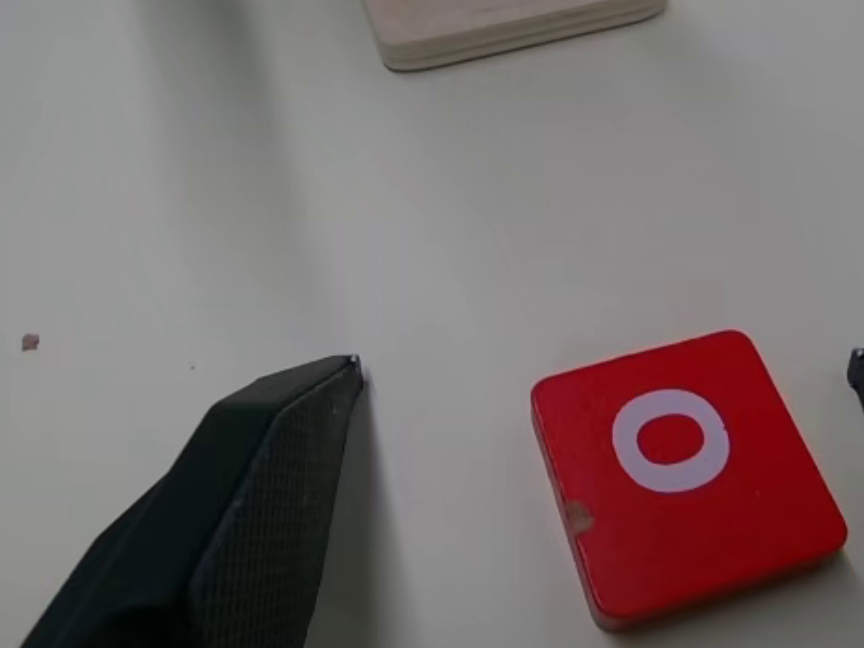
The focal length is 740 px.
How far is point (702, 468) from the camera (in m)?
0.090
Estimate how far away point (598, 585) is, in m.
0.083
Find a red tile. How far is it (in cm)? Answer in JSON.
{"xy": [691, 494], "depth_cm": 8.9}
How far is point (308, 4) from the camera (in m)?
0.161
